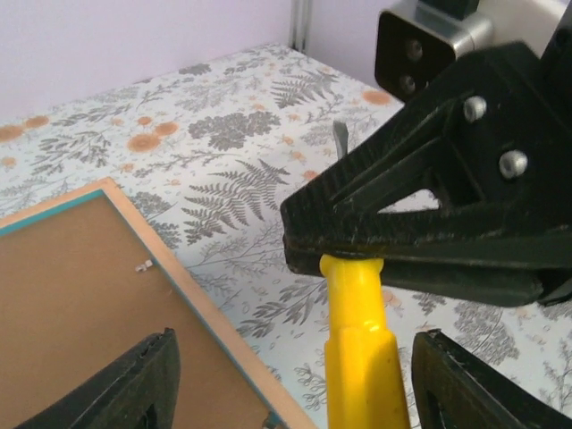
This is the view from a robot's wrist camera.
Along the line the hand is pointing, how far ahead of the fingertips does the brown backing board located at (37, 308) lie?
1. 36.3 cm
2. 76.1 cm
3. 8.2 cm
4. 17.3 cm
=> 4.
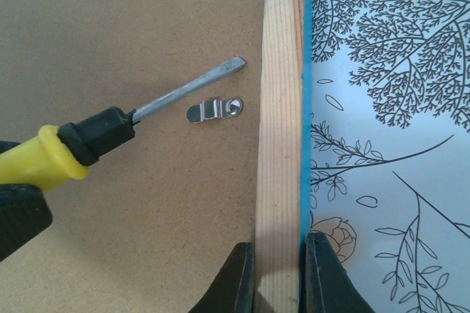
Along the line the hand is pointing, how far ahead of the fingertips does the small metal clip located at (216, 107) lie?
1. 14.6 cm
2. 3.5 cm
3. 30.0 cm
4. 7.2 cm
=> 2.
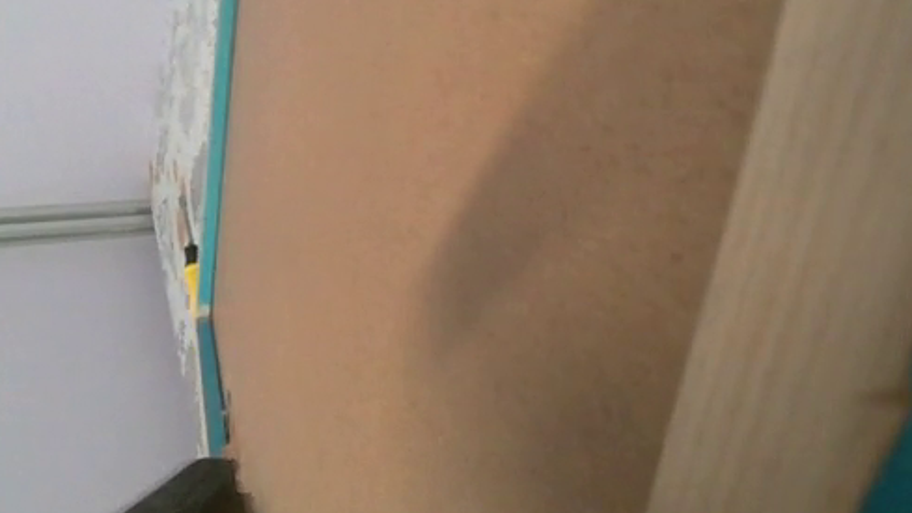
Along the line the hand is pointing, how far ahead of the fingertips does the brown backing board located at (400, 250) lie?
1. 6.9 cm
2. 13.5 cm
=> 1.
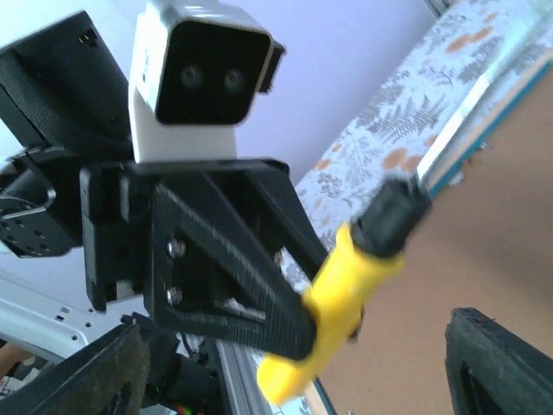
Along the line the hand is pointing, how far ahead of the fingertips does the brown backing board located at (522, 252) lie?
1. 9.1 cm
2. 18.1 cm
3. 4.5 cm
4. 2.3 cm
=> 2.
